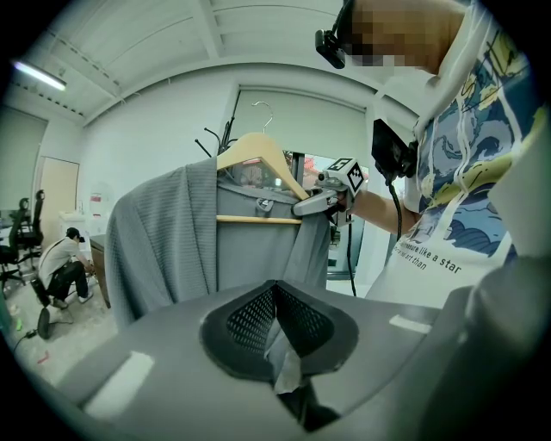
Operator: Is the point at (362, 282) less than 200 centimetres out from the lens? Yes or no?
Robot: Yes
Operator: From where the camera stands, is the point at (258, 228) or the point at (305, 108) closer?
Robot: point at (258, 228)
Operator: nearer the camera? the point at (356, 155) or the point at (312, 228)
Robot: point at (312, 228)
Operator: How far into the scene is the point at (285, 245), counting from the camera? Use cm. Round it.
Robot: 28
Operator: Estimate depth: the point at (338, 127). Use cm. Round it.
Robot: 120
